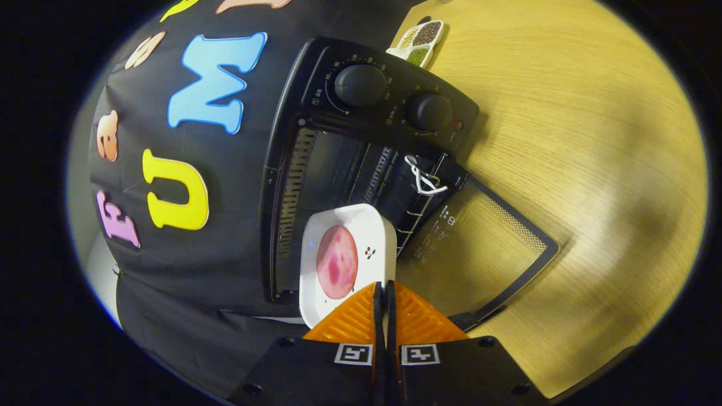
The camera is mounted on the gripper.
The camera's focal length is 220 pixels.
- I'd like to know the distance between the white plate located at (375, 234) and the point at (468, 177).
Options: 0.022 meters | 0.102 meters | 0.061 meters | 0.037 meters
- 0.102 meters
- If I drew a straight line from the point at (358, 277) to the point at (272, 58), how long would it be?
Options: 0.644 meters | 1.125 meters
- 0.644 meters
- Who's farther from the camera here, the white plate located at (375, 234) or the point at (272, 58)?
Options: the point at (272, 58) | the white plate located at (375, 234)
- the point at (272, 58)
- Tell me the distance from the viewpoint to the point at (358, 277).
Options: 0.167 meters | 0.087 meters | 0.046 meters | 0.024 meters
- 0.167 meters
- For this image, determine the depth of the point at (410, 112).
Options: 0.029 meters | 0.152 meters | 0.050 meters | 0.087 meters
- 0.152 meters
- Depth-wise, the point at (429, 313) or the point at (220, 285): which comes first?
Options: the point at (220, 285) | the point at (429, 313)
- the point at (429, 313)
- In this image, is the point at (473, 136) over 0.3 meters away from the camera?
Options: No | Yes
- No
